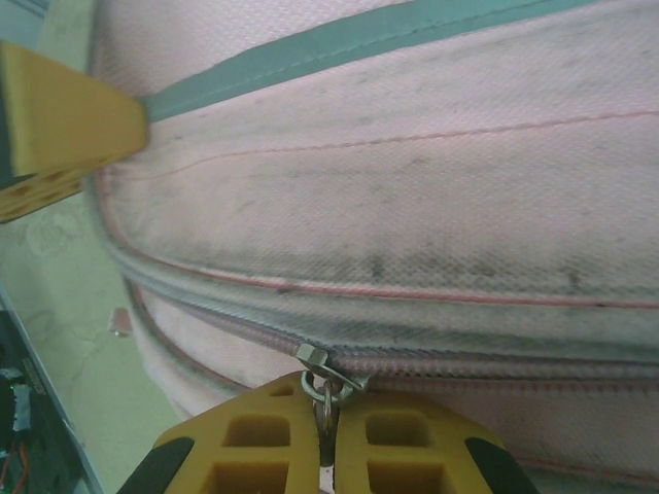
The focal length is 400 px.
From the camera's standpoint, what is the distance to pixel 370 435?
0.073 metres

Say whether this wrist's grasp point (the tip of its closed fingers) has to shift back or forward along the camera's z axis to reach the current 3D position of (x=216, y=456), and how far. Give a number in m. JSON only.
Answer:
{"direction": "back", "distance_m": 0.034}

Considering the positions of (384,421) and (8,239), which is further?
(8,239)

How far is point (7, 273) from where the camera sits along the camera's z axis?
0.401m

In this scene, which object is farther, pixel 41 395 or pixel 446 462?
pixel 41 395

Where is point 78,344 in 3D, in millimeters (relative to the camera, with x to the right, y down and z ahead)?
(-201, 78, 316)

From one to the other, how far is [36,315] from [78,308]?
0.073 meters

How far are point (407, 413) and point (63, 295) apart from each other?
0.358 metres

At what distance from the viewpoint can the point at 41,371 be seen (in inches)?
13.39

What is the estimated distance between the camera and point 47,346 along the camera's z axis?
0.342 m

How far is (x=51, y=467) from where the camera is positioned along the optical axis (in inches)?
11.98

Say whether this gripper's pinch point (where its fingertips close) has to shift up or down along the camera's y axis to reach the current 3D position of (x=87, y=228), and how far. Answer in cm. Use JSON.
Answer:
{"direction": "up", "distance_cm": 4.9}

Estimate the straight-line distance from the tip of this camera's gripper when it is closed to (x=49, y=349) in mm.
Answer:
348

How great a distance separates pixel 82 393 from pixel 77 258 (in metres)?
0.108

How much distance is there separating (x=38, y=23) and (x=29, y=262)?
0.844ft

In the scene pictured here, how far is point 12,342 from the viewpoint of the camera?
1.212ft

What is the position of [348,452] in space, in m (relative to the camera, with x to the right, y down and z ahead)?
(0.003, 0.032, 0.061)

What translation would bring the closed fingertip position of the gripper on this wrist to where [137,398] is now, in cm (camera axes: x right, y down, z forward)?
(-13.2, 6.8, 17.6)

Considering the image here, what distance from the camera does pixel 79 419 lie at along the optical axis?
30.4 cm

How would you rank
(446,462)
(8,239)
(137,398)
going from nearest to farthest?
(446,462) → (137,398) → (8,239)

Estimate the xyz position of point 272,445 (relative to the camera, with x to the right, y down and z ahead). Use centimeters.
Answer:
(-1.1, 3.6, 7.3)

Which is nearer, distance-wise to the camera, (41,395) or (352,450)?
(352,450)

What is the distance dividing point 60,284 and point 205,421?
0.346 metres

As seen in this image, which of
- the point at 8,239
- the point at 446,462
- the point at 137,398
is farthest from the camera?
the point at 8,239

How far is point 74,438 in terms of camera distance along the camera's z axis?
0.304 metres

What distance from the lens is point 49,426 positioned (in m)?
0.317
